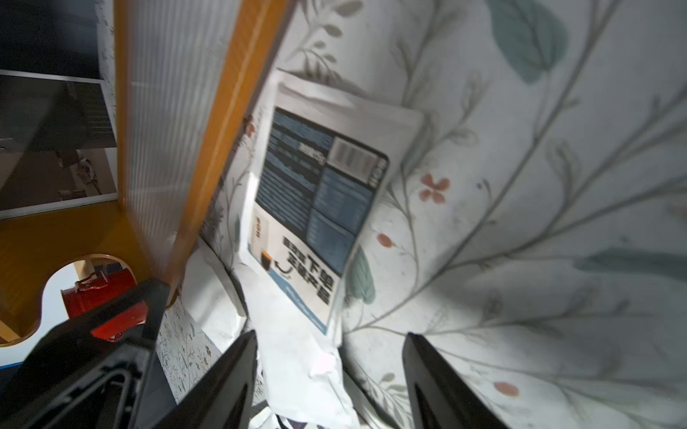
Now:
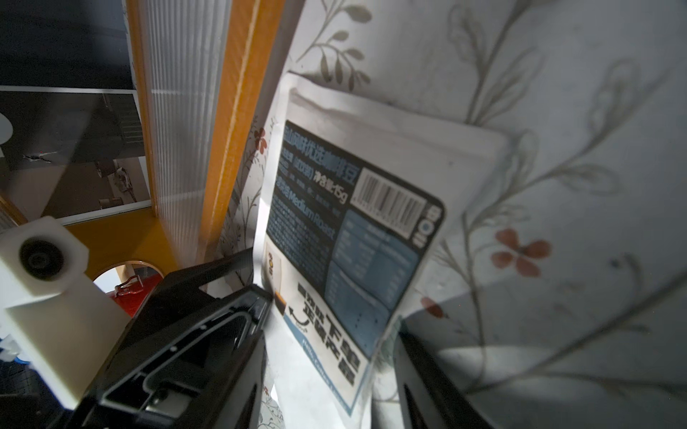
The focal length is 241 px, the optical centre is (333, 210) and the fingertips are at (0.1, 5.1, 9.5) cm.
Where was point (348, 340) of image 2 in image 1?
[325, 268]
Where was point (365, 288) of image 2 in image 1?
[338, 223]
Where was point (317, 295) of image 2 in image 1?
[300, 241]
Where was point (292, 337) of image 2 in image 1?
[276, 289]
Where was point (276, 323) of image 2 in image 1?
[260, 283]
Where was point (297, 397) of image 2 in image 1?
[279, 345]
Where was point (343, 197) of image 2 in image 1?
[321, 160]
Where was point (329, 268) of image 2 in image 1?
[311, 214]
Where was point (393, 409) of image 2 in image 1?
[358, 336]
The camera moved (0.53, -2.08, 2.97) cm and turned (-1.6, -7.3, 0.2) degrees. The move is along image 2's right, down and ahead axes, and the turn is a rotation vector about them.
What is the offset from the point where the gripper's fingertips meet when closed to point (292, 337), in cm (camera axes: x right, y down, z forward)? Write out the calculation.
Same point in image 1: (276, 289)
Lens distortion: small
With the camera's turn undone = (276, 289) rotated by (1.6, 7.3, -0.2) degrees = (308, 280)
Disparity in y = 280 - 337 = -57 px
Pixels from centre = 280 - 210 = 70 px
Depth = (focal length * move down - pixels from centre * move ahead) / disparity = (241 * (-2.08) - 70 * 2.97) / (-57) = (-501.28 - 207.9) / (-57) = -709.18 / (-57) = 12.4 cm
Right of the camera ~ -2.1 cm
Down from the camera ~ 6.1 cm
From the fingertips = (right, down, depth) - fingertips = (-2.1, 6.1, 12.4) - (0.1, 5.1, 9.5) = (-2.2, 1.0, 2.9) cm
Between the fingers? no
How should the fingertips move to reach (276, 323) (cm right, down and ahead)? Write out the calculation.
Same point in image 1: (260, 283)
Lens distortion: small
With the camera's turn undone = (260, 283) rotated by (1.6, 7.3, -0.2) degrees = (293, 274)
Disparity in y = 274 - 323 = -49 px
Pixels from centre = 274 - 210 = 64 px
Depth = (focal length * move down - pixels from centre * move ahead) / disparity = (241 * (-2.08) - 64 * 2.97) / (-49) = (-501.28 - 190.08) / (-49) = -691.36 / (-49) = 14.1 cm
Right of the camera ~ -3.3 cm
Down from the camera ~ 6.2 cm
From the fingertips = (right, down, depth) - fingertips = (-3.3, 6.2, 14.1) - (0.1, 5.1, 9.5) = (-3.4, 1.1, 4.6) cm
Between the fingers? no
